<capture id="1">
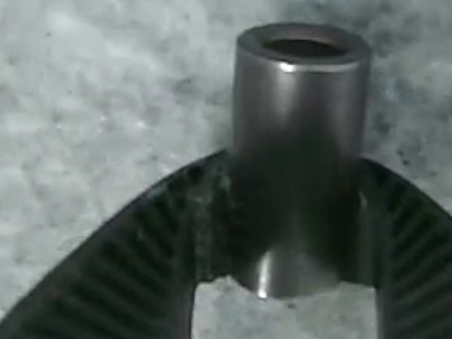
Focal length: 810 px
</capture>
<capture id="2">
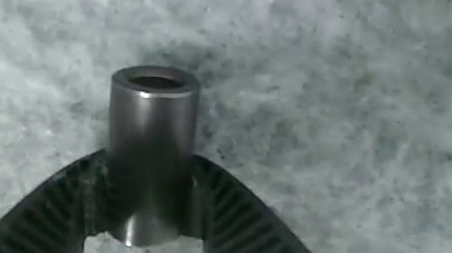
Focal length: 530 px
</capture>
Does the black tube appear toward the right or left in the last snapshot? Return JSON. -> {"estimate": "left"}
